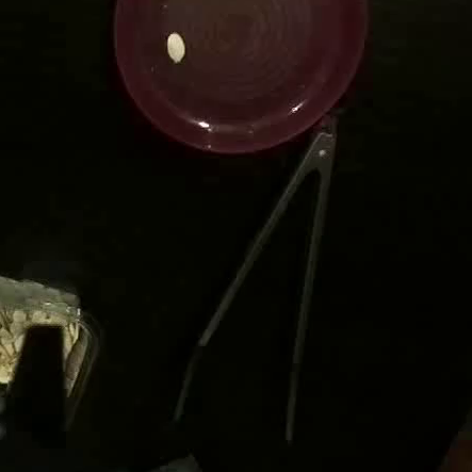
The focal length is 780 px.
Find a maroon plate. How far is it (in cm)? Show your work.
Location: (266, 4)
Endpoints: (114, 25), (365, 25)
Apparent size = 365 - 114 = 251 px
True size ≈ 18.3 cm
Distance from the camera = focal length × true size / apparent size = 780 × 18.3 / 251 = 56.9 cm
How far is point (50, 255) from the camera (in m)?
0.68
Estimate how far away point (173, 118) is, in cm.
61.2
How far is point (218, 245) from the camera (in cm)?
67.4
